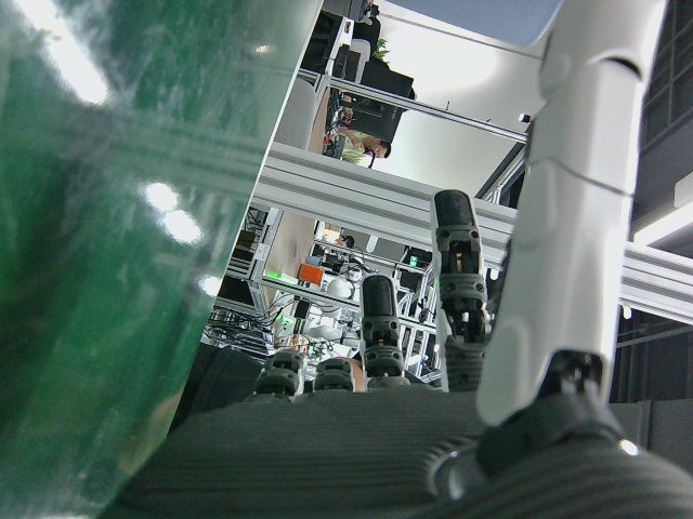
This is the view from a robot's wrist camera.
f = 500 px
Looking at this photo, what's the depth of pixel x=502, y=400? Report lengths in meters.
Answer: 0.089 m.
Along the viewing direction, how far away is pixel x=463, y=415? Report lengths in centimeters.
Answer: 10.4 cm.
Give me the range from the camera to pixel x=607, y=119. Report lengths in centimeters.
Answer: 9.1 cm.
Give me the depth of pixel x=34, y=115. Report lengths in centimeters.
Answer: 8.7 cm.
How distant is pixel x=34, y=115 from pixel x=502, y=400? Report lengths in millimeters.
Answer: 96 mm.
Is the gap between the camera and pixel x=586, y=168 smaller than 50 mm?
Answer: No.
